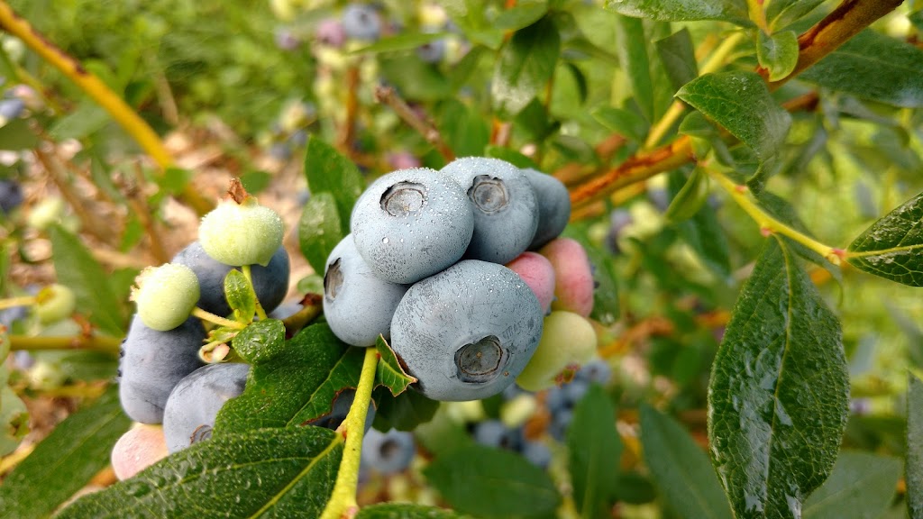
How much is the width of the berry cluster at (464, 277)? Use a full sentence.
A grasp on the berry cluster at (464, 277) requires a jaw opening of about 3.1cm.
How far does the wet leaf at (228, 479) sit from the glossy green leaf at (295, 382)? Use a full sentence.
The estimated distance from the wet leaf at (228, 479) to the glossy green leaf at (295, 382) is 1.5cm.
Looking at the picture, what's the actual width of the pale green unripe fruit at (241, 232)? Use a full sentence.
From the image, the width of the pale green unripe fruit at (241, 232) is estimated at 1.1cm.
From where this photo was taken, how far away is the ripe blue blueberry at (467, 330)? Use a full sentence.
From the look of it, the ripe blue blueberry at (467, 330) is 7.8cm from the camera.
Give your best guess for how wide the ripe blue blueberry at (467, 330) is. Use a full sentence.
The span of the ripe blue blueberry at (467, 330) from edge to edge is 1.7cm.
